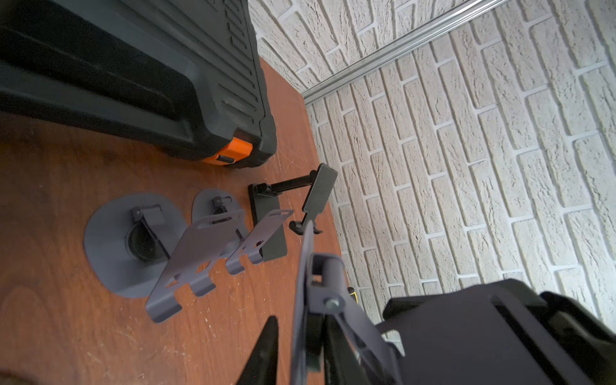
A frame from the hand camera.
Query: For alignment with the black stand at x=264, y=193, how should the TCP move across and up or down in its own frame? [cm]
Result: Left: 6.2 centimetres and down: 6.1 centimetres
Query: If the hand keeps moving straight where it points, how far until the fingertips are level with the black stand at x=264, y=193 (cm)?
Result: 24.8 centimetres
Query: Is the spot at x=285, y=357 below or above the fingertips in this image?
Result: Below
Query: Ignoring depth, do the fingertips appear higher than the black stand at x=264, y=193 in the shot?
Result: No
